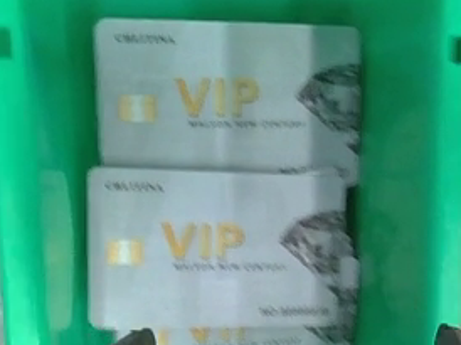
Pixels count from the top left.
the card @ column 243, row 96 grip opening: 4.7 cm
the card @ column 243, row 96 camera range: 21.9 cm
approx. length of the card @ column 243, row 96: 8.6 cm
